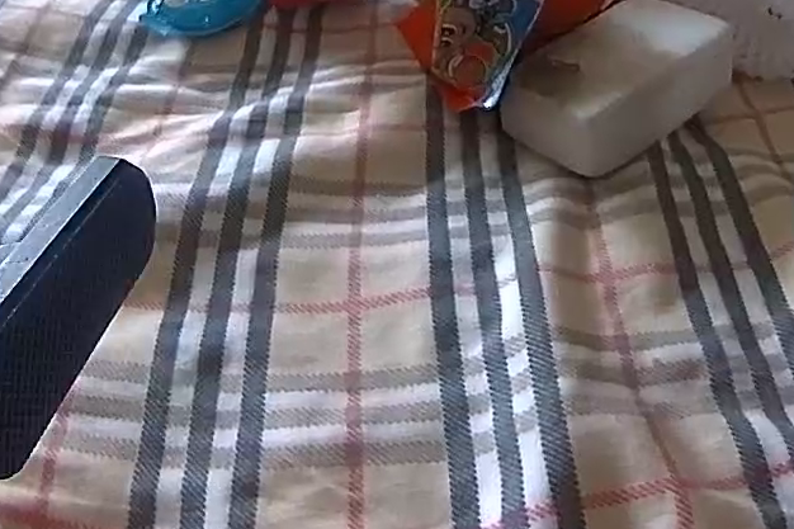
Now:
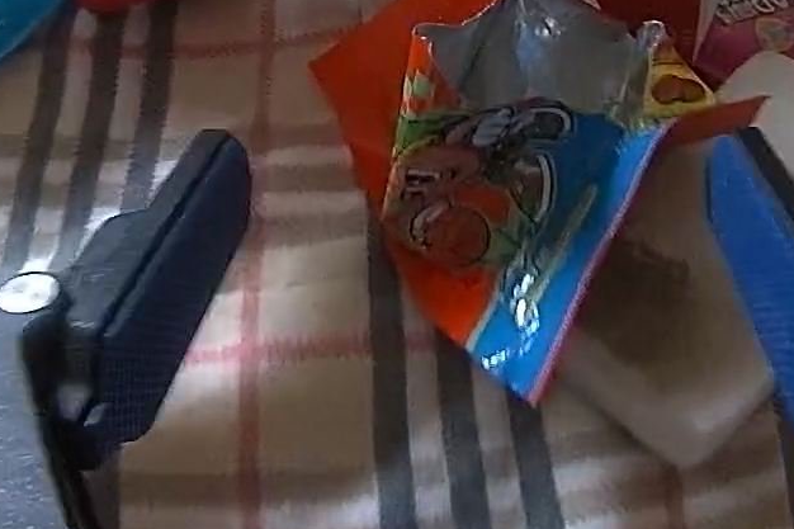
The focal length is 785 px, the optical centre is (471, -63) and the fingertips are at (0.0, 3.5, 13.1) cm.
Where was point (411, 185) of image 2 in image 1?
[444, 36]
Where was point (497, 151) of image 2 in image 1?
[483, 16]
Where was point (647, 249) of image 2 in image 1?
[561, 62]
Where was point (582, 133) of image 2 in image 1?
[521, 7]
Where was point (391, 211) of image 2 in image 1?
[436, 58]
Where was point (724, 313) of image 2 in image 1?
[596, 78]
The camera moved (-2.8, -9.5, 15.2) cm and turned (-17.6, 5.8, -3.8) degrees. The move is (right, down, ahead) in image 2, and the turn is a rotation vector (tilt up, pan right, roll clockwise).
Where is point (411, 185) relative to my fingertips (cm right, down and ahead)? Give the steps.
Match in image 1: (444, 36)
Lens distortion: small
Without the rotation = (444, 36) rotated by (17.6, -5.8, 3.8) degrees = (364, -212)
Disparity in y = -212 - 185 = -397 px
Pixels from centre = -212 - (-63) = -149 px
Depth = (focal length * move down - pixels from centre * move ahead) / disparity = (785 * (-9.5) - (-149) * 15.2) / (-397) = (-7457.5 - (-2264.8)) / (-397) = -5192.7 / (-397) = 13.1 cm
Right of the camera: about -1.0 cm
Down from the camera: about 4.3 cm
Offset = (right, down, depth) - fingertips = (-1.0, 4.3, 13.1) - (0.0, 3.5, 13.1) = (-1.0, 0.8, 0.0) cm
Between the fingers? yes
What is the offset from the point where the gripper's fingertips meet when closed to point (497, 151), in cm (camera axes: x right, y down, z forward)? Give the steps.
Match in image 1: (483, 16)
Lens distortion: small
Without the rotation = (483, 16) rotated by (17.6, -5.8, 3.8) degrees = (405, -230)
Disparity in y = -230 - 151 = -381 px
Pixels from centre = -230 - (-63) = -167 px
Depth = (focal length * move down - pixels from centre * move ahead) / disparity = (785 * (-9.5) - (-167) * 15.2) / (-381) = (-7457.5 - (-2538.4)) / (-381) = -4919.1 / (-381) = 12.9 cm
Right of the camera = (x - centre x) * depth / focal length = (497 - 471) * 12.9 / 785 = 0.4 cm
Down from the camera = (y - centre y) * depth / focal length = (151 - (-63)) * 12.9 / 785 = 3.5 cm
Offset = (right, down, depth) - fingertips = (0.4, 3.5, 12.9) - (0.0, 3.5, 13.1) = (0.4, 0.0, -0.2) cm
Between the fingers? yes
